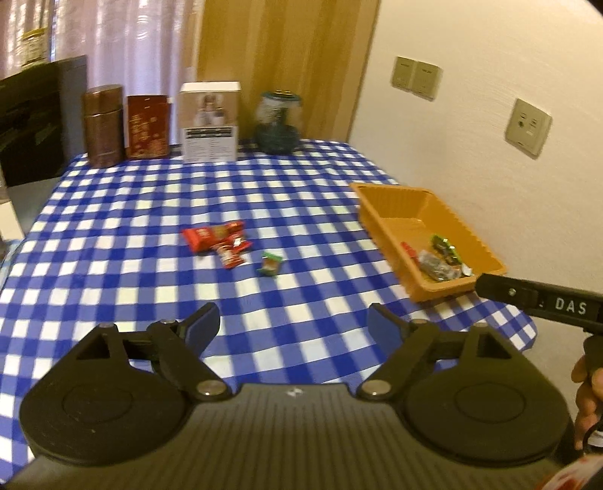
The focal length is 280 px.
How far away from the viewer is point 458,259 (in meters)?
0.432

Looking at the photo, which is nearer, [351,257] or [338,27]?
[351,257]

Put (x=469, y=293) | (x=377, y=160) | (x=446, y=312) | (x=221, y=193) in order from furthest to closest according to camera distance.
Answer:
(x=377, y=160)
(x=221, y=193)
(x=469, y=293)
(x=446, y=312)

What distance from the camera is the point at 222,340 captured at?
0.968ft

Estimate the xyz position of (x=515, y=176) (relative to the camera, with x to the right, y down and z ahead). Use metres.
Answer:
(0.414, -0.115, 0.392)

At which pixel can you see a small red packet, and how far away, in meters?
(230, 256), 0.393 meters

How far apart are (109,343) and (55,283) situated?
0.352m

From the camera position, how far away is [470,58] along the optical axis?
1.360 feet

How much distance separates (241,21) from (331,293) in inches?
26.58

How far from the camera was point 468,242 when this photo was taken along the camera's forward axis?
45.0 cm

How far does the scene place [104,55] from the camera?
0.976m

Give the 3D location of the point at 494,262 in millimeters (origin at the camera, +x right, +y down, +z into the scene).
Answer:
(344, 42, 390)

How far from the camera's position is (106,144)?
1.735ft

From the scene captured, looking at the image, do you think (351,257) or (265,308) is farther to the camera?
(351,257)

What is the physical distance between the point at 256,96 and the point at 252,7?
0.260 m

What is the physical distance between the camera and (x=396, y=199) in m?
0.539

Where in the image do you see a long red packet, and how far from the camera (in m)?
(211, 236), 0.409 m

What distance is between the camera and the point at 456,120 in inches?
19.69

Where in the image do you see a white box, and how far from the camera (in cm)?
(208,120), 57.4 cm

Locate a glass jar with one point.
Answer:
[279, 120]

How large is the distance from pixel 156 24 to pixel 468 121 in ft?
4.714

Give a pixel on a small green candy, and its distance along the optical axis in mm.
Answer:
(268, 264), 385 mm

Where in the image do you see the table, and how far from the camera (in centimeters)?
[113, 226], 40.6 centimeters
